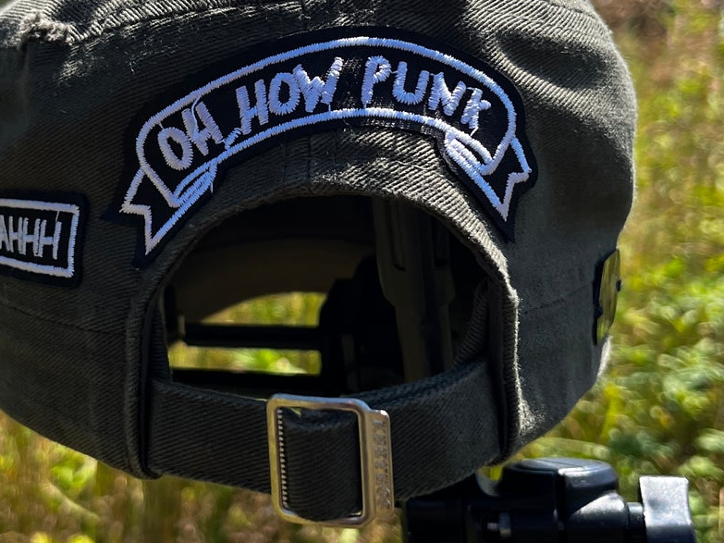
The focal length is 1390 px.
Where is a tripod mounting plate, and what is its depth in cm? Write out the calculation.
Location: (554, 522)
Endpoints: (400, 522), (693, 525)
Span in pixels = sqrt((693 - 400)**2 + (525 - 522)**2) = 293 px
True span ~ 8.2 cm
Depth = focal length * true span / span in pixels = 1390 * 8.2 / 293 = 38.9 cm
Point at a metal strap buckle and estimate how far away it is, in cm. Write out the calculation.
Location: (365, 458)
Endpoints: (267, 402), (394, 504)
Span in pixels = sqrt((394 - 267)**2 + (504 - 402)**2) = 163 px
True span ~ 3.9 cm
Depth = focal length * true span / span in pixels = 1390 * 3.9 / 163 = 33.3 cm
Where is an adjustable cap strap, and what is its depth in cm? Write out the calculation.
Location: (329, 438)
Endpoints: (148, 445), (504, 434)
Span in pixels = sqrt((504 - 148)**2 + (445 - 434)**2) = 356 px
True span ~ 8.9 cm
Depth = focal length * true span / span in pixels = 1390 * 8.9 / 356 = 34.8 cm
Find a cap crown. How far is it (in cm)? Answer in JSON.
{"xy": [276, 126], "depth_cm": 34.3}
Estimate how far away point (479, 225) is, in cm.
34.6
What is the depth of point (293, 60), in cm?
34.9
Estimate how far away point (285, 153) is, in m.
0.341
